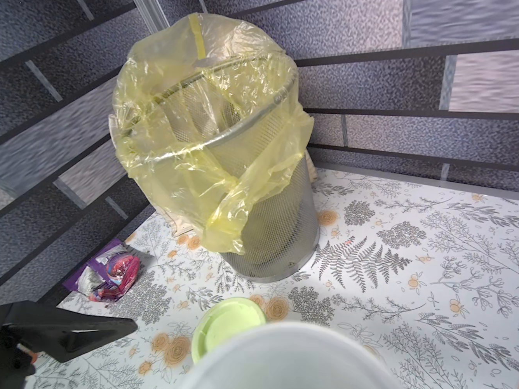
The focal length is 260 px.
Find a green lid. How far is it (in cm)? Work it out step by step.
Location: (235, 315)
Opposite edges: (191, 342), (256, 304)
Span in the image = √((256 - 191)² + (342 - 304)²) = 75 px
Physical span ≈ 7.3 cm
Distance = focal length × physical span / span in the image = 260 × 7.3 / 75 = 25.3 cm
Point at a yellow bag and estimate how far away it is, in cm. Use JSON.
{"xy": [212, 125], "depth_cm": 44.5}
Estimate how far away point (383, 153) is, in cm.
56.2
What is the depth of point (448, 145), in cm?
47.8
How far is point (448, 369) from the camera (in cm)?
31.3
